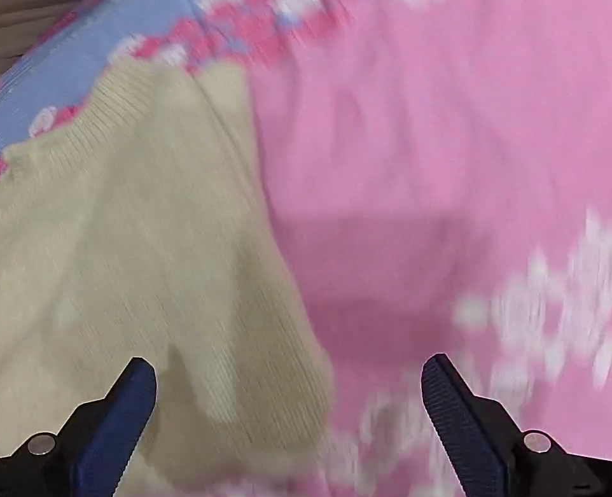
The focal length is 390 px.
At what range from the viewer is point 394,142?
0.527 feet

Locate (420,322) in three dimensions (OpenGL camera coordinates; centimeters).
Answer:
(4.1, -2.6, -13.6)

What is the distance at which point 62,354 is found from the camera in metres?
0.166

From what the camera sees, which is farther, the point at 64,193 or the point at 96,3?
the point at 96,3

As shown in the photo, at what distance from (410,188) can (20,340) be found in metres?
0.218

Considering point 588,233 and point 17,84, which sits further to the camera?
point 17,84

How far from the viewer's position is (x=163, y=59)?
0.226m

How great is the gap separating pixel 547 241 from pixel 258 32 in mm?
190

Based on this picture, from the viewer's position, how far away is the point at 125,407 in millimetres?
85

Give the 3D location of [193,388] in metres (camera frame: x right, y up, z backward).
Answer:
(-0.045, -0.057, -0.148)

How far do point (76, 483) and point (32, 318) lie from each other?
0.526 ft

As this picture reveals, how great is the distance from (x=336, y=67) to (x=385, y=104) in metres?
0.036

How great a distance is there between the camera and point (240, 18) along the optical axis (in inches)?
8.59

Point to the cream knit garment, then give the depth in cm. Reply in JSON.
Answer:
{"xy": [109, 270], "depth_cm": 16.9}

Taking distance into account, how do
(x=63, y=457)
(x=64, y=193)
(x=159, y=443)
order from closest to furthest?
(x=63, y=457)
(x=159, y=443)
(x=64, y=193)

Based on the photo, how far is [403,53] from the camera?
0.574ft

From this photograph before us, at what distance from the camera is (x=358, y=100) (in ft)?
0.564

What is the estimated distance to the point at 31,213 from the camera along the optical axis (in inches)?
7.89
